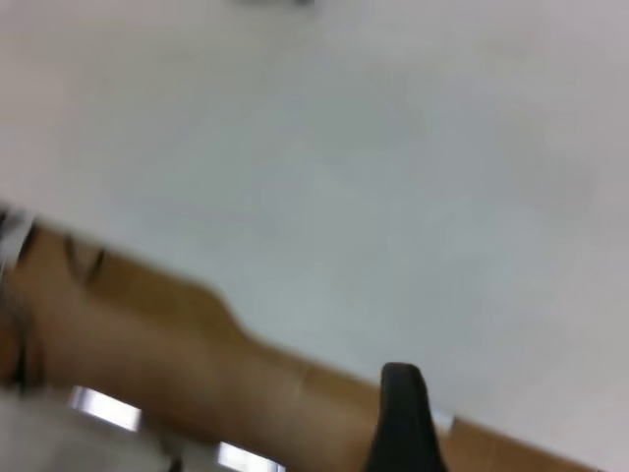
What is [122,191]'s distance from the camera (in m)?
0.507

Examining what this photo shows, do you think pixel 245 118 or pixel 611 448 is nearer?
pixel 611 448

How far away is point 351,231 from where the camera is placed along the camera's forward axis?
497 mm

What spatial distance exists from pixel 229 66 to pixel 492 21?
0.783ft

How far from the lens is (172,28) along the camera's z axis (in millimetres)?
543

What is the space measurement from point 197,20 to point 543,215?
34.8 centimetres

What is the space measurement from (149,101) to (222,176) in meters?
0.096

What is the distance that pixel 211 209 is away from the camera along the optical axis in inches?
19.79

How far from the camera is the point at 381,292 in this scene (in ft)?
1.586

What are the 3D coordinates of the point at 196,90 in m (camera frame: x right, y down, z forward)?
(-0.100, -0.132, 0.529)

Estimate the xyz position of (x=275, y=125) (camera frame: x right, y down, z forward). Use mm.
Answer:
(-29, -101, 520)

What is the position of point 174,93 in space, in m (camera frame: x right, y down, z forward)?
(-0.118, -0.130, 0.528)

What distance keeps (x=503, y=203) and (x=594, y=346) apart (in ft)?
0.434

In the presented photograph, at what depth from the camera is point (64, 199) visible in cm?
50.6

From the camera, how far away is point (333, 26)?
0.541 meters

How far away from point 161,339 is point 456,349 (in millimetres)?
241

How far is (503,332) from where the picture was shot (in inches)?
18.68

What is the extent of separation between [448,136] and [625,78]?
165 mm

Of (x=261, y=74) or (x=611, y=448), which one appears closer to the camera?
(x=611, y=448)

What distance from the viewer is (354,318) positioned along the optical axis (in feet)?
1.569
